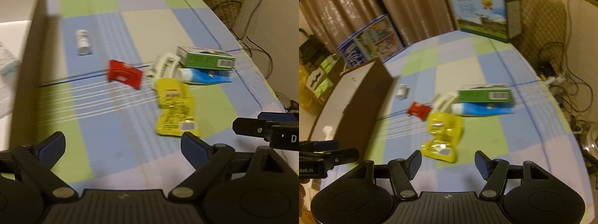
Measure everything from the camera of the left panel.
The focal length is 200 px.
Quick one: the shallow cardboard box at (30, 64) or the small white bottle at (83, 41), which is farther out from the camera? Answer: the small white bottle
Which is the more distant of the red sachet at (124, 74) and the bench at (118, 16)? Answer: the bench
